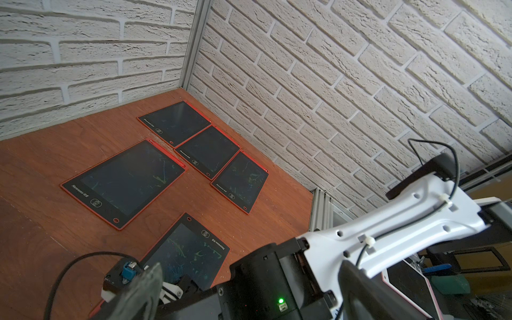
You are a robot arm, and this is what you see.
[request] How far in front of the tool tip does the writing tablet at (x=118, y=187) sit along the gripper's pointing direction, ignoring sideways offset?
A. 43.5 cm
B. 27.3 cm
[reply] B
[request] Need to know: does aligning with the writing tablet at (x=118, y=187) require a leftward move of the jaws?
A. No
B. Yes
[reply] B
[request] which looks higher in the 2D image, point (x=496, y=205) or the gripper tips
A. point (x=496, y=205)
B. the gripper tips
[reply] A
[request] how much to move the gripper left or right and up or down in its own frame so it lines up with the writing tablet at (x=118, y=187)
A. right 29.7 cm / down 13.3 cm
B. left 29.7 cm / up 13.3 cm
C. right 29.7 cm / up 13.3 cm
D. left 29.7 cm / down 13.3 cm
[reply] D
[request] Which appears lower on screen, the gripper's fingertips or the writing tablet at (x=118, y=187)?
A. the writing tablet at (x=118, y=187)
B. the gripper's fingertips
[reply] B
